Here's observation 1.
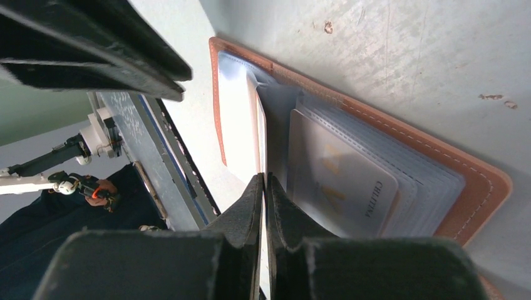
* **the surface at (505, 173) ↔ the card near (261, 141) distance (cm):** 9.7
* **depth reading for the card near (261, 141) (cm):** 14.1
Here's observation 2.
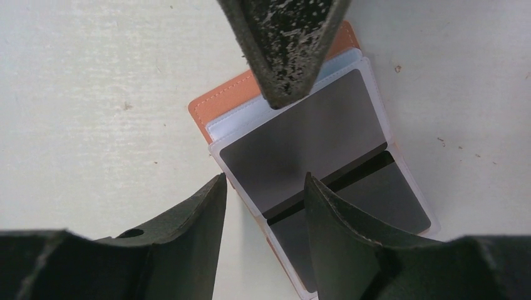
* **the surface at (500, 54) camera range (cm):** 16.6
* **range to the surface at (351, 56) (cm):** 14.7
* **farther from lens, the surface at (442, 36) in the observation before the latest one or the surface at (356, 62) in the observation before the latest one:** surface at (356, 62) in the observation before the latest one
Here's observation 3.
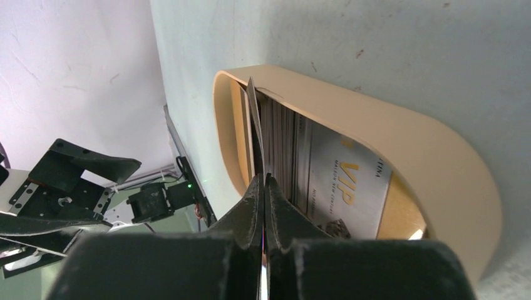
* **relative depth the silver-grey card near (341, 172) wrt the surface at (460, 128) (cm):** 5.2
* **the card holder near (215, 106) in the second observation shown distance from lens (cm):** 15.6
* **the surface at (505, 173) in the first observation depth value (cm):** 7.5
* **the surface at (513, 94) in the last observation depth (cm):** 8.4
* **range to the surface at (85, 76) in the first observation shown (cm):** 14.5
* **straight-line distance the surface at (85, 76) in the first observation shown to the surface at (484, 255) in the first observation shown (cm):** 19.6
